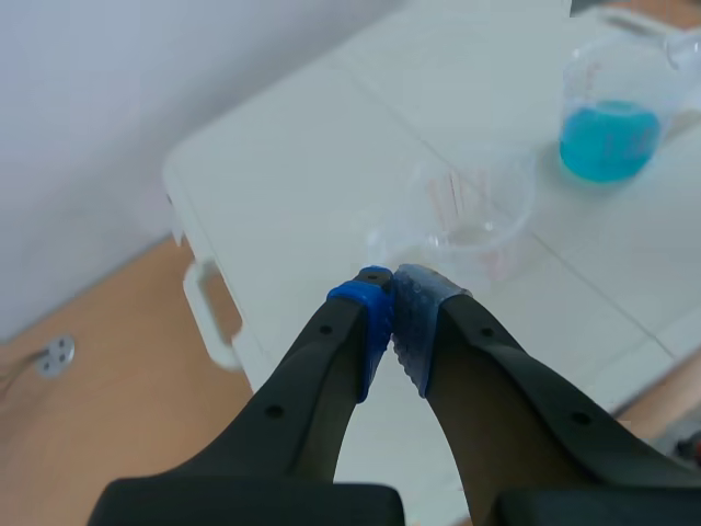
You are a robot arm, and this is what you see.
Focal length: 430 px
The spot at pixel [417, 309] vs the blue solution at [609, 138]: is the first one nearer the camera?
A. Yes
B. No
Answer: A
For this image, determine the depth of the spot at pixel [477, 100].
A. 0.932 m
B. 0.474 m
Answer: B
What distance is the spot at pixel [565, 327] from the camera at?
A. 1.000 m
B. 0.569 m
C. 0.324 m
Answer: C
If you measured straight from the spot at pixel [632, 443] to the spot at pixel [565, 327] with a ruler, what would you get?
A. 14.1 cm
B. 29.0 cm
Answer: B
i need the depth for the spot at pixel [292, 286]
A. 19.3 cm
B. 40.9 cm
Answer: B
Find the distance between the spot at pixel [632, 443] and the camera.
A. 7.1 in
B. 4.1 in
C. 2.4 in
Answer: C
